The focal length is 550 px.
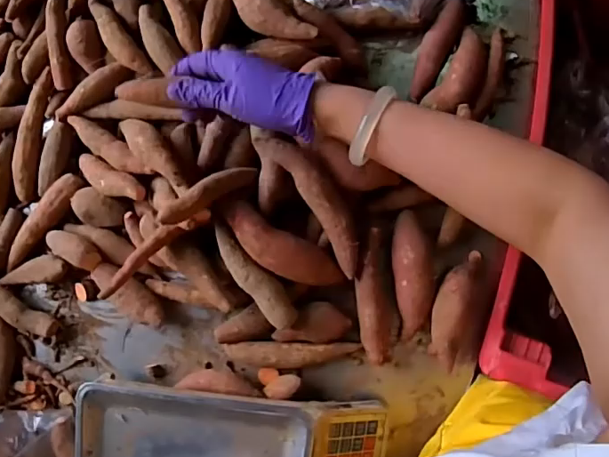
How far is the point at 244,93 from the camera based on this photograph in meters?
0.43

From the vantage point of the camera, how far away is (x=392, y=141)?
41.6cm

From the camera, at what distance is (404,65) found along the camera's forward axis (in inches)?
24.12

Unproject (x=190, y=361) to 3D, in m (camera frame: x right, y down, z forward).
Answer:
(-0.131, 0.156, 0.617)

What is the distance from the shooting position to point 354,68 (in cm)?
59.9

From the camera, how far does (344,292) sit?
59.0 centimetres

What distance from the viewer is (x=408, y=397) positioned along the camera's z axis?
590 millimetres

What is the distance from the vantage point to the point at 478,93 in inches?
23.30

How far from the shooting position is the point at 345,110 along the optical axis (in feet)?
1.41

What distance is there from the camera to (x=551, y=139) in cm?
77.0
